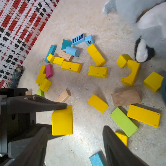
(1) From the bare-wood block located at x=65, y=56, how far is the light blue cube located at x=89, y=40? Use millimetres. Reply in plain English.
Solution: Looks like 117 millimeters.
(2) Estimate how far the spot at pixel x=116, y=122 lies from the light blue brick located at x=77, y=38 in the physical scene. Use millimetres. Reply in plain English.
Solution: They're about 328 millimeters apart.
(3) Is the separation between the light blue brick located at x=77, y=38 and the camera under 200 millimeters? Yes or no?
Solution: No
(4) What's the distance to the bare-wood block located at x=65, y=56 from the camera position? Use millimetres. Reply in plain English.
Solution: 399 millimeters from the camera.
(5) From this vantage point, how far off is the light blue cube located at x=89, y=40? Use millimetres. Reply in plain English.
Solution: Approximately 351 millimeters.
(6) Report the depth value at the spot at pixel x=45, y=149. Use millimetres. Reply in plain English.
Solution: I'd estimate 90 millimeters.
